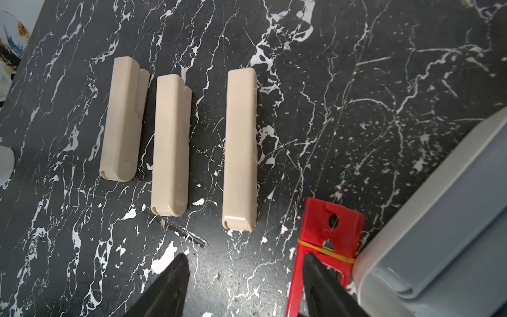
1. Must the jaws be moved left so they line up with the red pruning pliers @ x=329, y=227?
No.
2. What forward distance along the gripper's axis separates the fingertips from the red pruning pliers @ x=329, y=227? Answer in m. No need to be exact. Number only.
0.04
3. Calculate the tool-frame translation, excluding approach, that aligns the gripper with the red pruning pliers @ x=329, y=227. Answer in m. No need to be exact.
right 0.07; down 0.02
